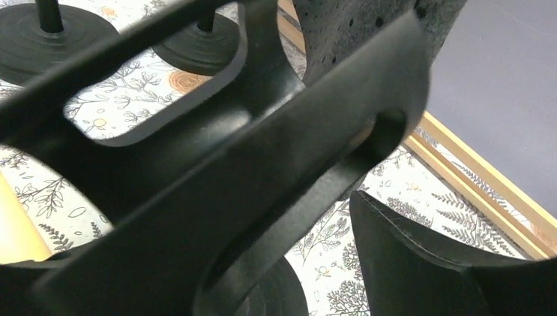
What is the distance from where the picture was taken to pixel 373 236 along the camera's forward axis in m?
0.110

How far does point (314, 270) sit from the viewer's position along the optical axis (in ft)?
0.772

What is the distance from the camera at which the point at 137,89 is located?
0.296m

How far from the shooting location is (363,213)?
0.125m

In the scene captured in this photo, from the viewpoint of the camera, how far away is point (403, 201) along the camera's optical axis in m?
0.307

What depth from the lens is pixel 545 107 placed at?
37.2 cm

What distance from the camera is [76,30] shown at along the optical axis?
0.293 metres

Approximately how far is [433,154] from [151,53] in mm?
316

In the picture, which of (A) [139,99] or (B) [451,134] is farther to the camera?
(B) [451,134]

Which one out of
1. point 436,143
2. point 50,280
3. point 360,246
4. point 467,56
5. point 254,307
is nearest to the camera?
point 50,280

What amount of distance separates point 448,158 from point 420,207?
74mm

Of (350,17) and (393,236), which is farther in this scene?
(350,17)

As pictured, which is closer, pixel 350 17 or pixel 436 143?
pixel 350 17

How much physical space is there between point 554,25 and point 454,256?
402 millimetres

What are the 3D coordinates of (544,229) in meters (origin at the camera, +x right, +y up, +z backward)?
(0.239, -0.064, -0.284)

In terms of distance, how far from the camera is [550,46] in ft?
1.129

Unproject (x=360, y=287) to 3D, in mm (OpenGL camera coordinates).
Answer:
(61, -95, -239)

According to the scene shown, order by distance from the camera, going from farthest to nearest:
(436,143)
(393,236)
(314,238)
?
(436,143) → (314,238) → (393,236)

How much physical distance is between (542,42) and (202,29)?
377mm

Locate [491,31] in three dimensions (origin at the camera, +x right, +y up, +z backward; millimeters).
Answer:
(255, 152, -376)

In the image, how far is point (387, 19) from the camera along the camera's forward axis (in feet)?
0.461

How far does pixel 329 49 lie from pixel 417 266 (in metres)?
0.141

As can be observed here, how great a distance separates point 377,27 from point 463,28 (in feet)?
1.086
